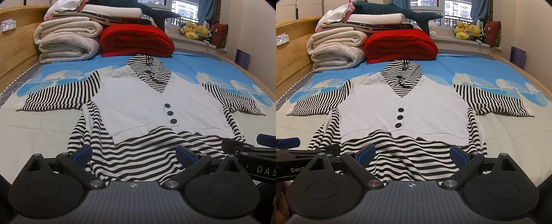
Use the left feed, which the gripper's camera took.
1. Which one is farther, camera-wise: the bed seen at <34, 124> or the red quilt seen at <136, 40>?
the red quilt
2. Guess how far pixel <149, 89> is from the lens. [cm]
48.0 cm
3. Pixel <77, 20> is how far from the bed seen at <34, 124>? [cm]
86.0 cm
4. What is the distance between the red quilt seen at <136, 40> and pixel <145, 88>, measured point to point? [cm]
53.7 cm
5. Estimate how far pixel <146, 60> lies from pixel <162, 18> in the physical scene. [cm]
57.4 cm
